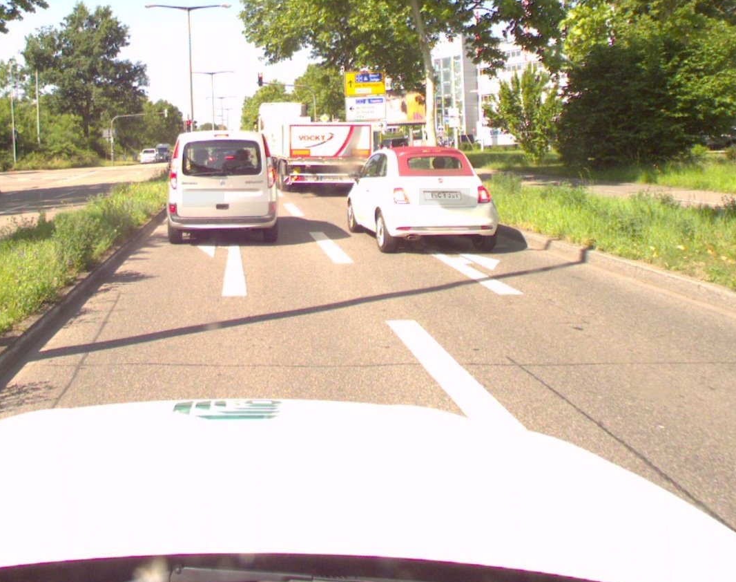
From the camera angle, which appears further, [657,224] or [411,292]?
[657,224]

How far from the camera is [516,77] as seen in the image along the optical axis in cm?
3309

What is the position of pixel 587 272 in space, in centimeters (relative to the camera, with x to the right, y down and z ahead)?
(242, -28, 863)

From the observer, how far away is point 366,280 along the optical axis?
7772 millimetres

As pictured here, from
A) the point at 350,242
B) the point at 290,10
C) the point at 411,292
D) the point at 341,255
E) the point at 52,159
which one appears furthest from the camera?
the point at 52,159

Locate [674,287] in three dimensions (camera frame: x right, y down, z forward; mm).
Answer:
(2966, -122, 7738)

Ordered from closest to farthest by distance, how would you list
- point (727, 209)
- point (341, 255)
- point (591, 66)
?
1. point (341, 255)
2. point (727, 209)
3. point (591, 66)

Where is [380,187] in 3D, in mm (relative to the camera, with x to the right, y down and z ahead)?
(129, -1479, 9964)

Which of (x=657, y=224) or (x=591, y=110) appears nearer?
(x=657, y=224)

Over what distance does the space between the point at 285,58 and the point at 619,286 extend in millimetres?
29915

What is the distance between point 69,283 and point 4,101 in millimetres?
70881

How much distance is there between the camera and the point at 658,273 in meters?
8.03

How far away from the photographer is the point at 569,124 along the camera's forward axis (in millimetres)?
25712

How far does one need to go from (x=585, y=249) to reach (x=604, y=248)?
277 millimetres

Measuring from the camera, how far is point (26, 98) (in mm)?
64415

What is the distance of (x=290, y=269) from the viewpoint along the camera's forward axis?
8351 mm

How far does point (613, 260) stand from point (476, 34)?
56.1 ft

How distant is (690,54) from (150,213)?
64.1 ft

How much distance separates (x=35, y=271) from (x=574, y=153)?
2524cm

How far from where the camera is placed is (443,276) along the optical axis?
26.8ft

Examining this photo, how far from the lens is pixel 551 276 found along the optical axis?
8328 mm

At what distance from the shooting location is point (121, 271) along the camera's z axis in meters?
7.98

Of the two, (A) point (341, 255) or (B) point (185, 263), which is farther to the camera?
(A) point (341, 255)
